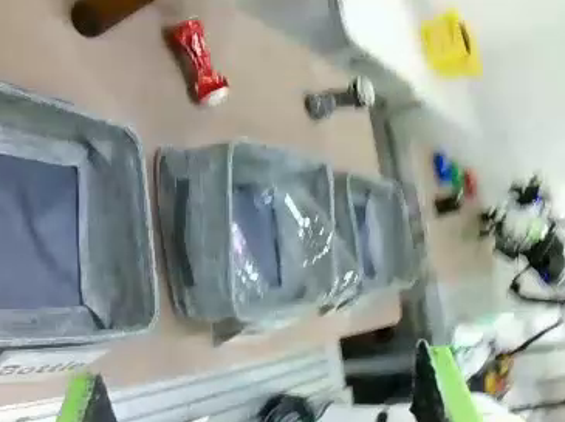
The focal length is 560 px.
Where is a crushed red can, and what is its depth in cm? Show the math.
Location: (209, 87)
Opposite edges: (181, 24), (216, 103)
Size in the image = √((216 - 181)² + (103 - 24)²) = 86 px
Actual size ≈ 12.7 cm
Distance = focal length · actual size / size in the image = 560 · 12.7 / 86 = 82.7 cm
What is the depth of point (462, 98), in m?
2.79
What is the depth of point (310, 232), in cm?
88.5
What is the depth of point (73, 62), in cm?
63.5
